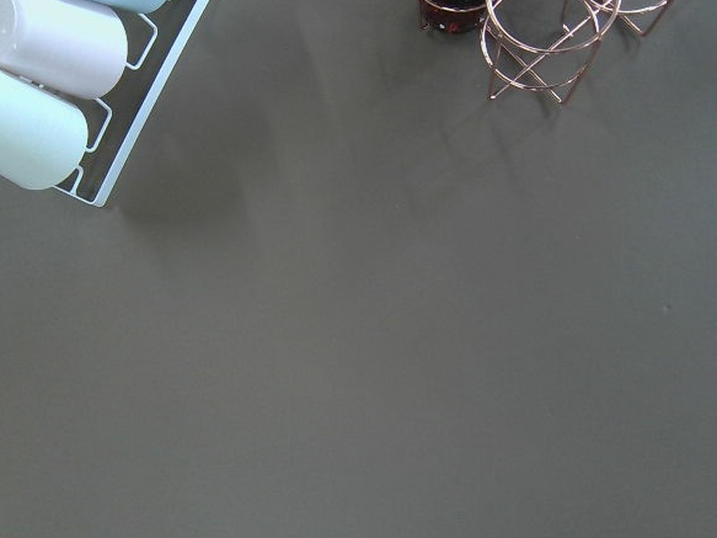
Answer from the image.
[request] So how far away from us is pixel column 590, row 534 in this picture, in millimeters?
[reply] around 436 millimeters
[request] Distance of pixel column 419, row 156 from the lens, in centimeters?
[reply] around 48.6 centimeters
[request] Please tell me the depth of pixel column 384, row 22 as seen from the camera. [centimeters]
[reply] around 50.3 centimeters
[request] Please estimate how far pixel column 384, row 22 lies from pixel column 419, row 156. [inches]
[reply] around 5.0 inches
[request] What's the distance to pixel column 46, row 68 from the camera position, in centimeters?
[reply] around 39.8 centimeters
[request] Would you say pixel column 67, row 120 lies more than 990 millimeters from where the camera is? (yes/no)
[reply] no
